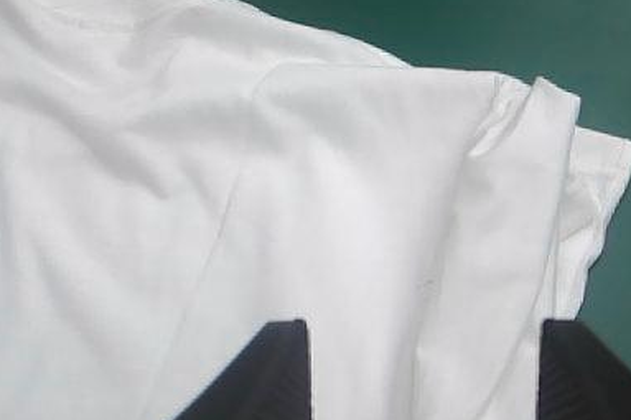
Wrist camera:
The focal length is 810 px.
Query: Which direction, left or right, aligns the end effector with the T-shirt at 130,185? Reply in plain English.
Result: With the gripper as reference, the T-shirt at 130,185 sits to the left.
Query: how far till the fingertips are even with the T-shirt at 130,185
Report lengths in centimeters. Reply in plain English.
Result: Depth-wise, along the approach, the T-shirt at 130,185 lies in front of the fingers by 28.3cm.
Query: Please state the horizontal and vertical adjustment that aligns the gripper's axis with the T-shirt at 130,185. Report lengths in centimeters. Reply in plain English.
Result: To line the gripper up with the T-shirt at 130,185 in its own frame, it should move 14.4cm left and 8.4cm down.
